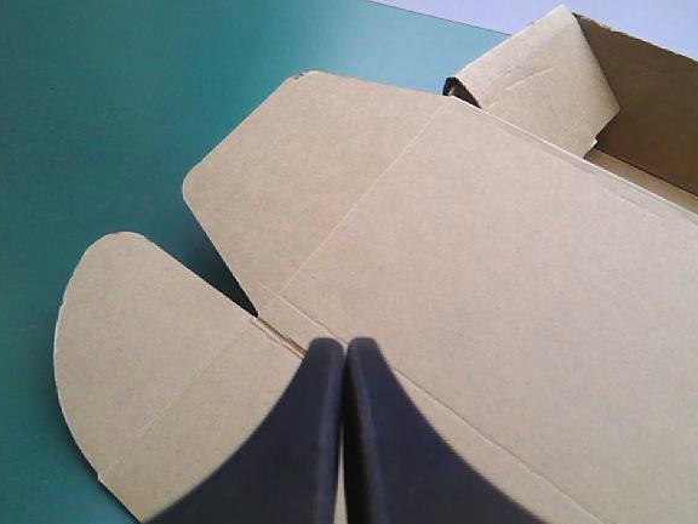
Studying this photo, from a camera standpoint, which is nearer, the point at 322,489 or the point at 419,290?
the point at 322,489

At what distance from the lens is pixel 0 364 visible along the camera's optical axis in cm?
29.9

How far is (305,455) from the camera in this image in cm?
7.9

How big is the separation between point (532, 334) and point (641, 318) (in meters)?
0.052

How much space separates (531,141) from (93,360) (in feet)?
0.869

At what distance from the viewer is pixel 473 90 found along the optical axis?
375 mm

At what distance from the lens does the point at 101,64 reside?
0.495 m

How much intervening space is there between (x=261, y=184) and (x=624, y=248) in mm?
199

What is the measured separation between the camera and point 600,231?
0.316 meters

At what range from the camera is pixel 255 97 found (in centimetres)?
50.1

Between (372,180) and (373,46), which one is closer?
(372,180)

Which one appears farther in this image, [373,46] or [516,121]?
[373,46]

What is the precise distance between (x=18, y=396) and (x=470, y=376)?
215 mm

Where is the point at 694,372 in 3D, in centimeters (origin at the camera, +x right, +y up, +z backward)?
(15.6, -5.0, -28.0)

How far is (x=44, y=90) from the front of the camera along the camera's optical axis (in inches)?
18.01

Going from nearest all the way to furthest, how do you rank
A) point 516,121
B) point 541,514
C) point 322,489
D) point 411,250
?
1. point 322,489
2. point 541,514
3. point 411,250
4. point 516,121

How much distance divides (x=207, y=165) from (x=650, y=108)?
1.167 feet

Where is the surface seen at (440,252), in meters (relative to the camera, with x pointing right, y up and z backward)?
(0.048, 0.005, -0.317)

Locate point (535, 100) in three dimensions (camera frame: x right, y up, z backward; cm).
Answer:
(12.9, 11.3, -41.4)

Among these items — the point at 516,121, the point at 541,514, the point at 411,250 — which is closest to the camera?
the point at 541,514

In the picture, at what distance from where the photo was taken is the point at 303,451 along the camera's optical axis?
8.0 centimetres

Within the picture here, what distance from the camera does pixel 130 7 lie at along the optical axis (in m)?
0.571

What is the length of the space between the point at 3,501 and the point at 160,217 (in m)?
0.183
